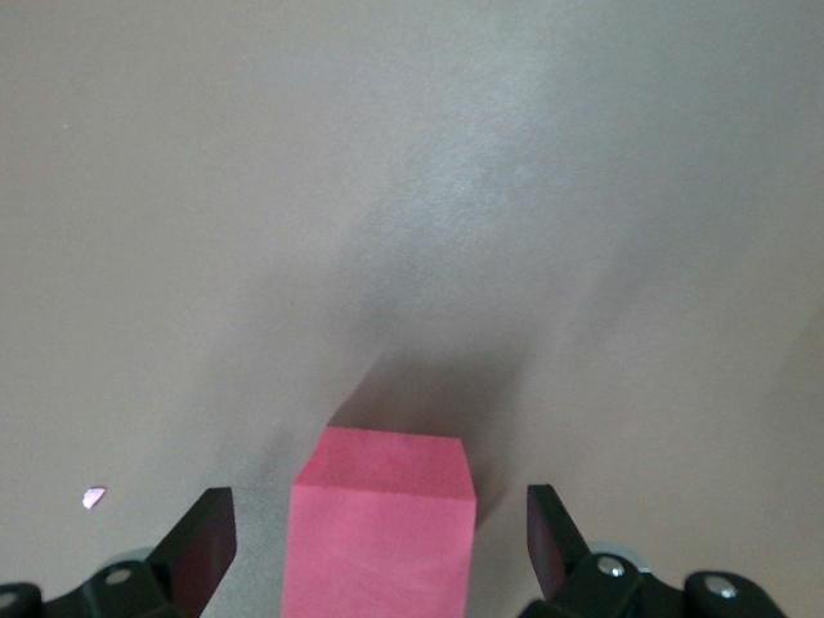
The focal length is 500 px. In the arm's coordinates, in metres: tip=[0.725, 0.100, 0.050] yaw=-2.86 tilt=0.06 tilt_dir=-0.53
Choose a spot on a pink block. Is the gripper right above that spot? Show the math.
Pink block: pixel (381, 507)
Going straight down, the gripper lands at: (382, 492)
Gap right in the image ~ 0.000 m
Gap up in the image ~ -0.002 m
Image right, in the arm's axes = (cos(yaw), sin(yaw)) = (cos(-2.86), sin(-2.86)) = (-0.961, -0.278)
Image up, in the arm's axes = (-sin(yaw), cos(yaw)) = (0.278, -0.961)
Move = gap right * image right + gap up * image up = 0.000 * (-0.961, -0.278) + (-0.002) * (0.278, -0.961) = (-0.001, 0.002) m
Target = tip + move = (0.725, 0.100) + (-0.001, 0.002) = (0.724, 0.102) m
Length of the move = sqrt((-0.001)**2 + 0.002**2) = 0.002 m
Lined up (within 0.02 m)? 0.002 < 0.02, so yes
